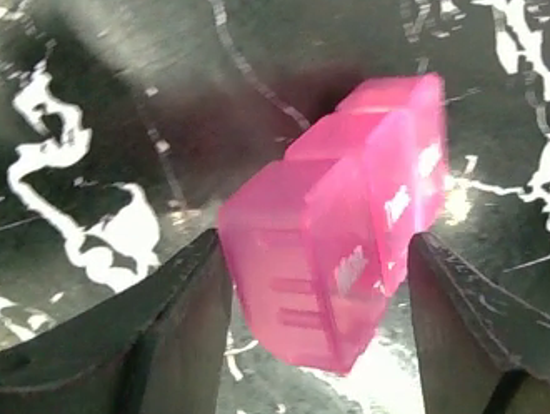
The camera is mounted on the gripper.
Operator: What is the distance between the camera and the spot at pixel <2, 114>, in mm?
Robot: 143 mm
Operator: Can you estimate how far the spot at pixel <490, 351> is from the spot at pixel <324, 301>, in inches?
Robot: 2.2 in
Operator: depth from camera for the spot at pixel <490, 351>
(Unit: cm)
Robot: 7.9 cm
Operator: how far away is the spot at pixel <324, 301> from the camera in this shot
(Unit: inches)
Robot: 5.2 in
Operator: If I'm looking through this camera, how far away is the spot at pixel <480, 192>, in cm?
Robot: 22.9 cm
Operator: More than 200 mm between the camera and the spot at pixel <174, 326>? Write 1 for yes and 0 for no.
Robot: 0
